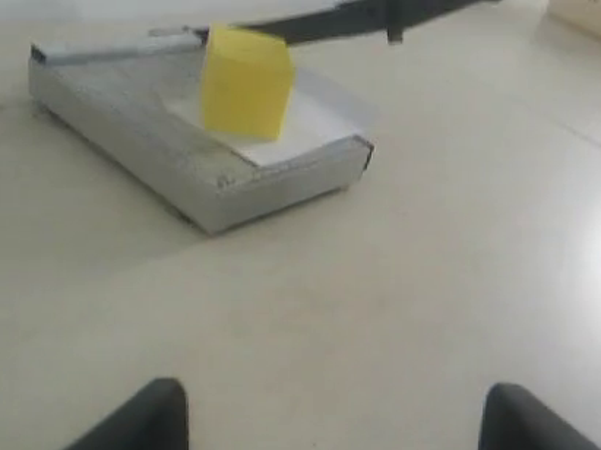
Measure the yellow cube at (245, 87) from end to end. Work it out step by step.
Actual size ≈ 8.2 cm
Edges: (238, 133), (255, 32)
Size in the image = √((255 − 238)² + (133 − 32)²) = 102 px
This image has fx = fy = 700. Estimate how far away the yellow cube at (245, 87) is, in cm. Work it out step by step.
Distance = focal length × actual size ÷ size in the image = 700 × 8.2 ÷ 102 = 56.3 cm
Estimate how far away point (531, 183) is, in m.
0.717
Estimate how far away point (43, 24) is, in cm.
70.8
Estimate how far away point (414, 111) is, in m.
0.788
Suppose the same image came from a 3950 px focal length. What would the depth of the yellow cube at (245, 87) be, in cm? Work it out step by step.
Distance = focal length × actual size ÷ size in the image = 3950 × 8.2 ÷ 102 = 317.5 cm
